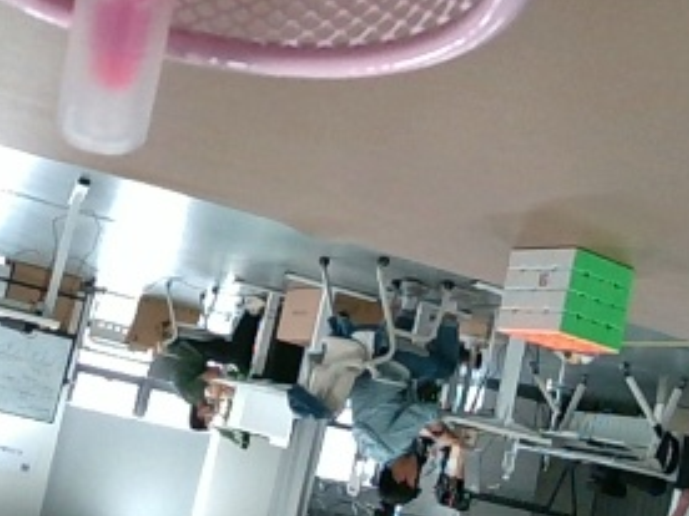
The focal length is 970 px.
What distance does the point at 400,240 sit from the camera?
0.761m

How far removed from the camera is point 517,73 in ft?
1.255

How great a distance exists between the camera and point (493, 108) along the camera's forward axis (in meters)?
0.426

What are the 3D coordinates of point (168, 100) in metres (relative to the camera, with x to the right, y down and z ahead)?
(-0.094, -0.083, 0.507)

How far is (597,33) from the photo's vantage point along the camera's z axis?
13.23 inches

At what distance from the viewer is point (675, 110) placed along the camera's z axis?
39.3 cm

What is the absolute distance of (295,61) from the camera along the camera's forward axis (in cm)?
15.5

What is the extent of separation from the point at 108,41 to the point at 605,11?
0.217m

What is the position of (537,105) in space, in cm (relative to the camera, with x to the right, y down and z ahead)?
(7.9, -6.3, 41.3)

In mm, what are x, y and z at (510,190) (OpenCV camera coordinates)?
(90, -37, 549)

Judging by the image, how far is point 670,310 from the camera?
2.721 ft

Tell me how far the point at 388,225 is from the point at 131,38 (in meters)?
0.576

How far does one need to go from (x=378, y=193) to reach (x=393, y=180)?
37 mm

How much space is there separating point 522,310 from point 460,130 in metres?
0.245

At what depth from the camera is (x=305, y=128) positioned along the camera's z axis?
0.506 meters

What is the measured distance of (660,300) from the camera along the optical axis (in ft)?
2.588
